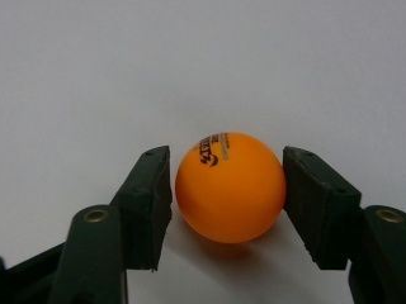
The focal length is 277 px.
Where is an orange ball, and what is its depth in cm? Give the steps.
Position in the image: (230, 186)
Edges: (221, 133), (240, 242)
Size in pixels = √((240 − 221)² + (242 − 133)²) = 111 px
Actual size ≈ 3.4 cm
Distance from the camera = focal length × actual size / size in pixels = 277 × 3.4 / 111 = 8.5 cm
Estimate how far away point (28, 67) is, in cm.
15.0
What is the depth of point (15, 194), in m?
0.119
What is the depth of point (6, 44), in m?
0.157
